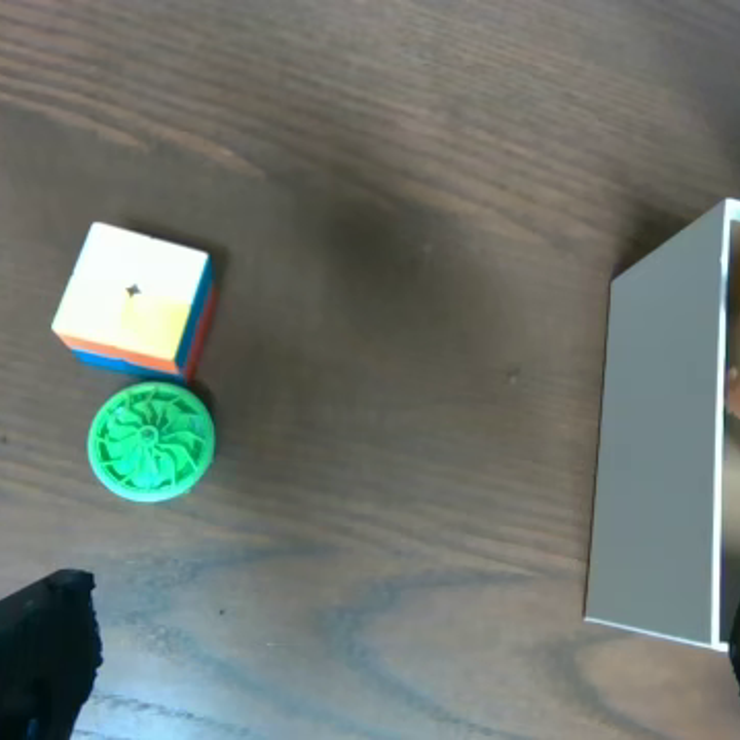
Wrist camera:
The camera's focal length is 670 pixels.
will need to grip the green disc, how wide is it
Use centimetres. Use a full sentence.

To fit around the green disc, the fingers should spread 5.2 cm.

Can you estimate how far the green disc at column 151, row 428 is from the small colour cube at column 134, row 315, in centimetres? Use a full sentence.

The segment joining the small colour cube at column 134, row 315 and the green disc at column 151, row 428 has a length of 4.9 cm.

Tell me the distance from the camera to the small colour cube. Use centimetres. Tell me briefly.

The small colour cube sits 27.1 cm from the camera.

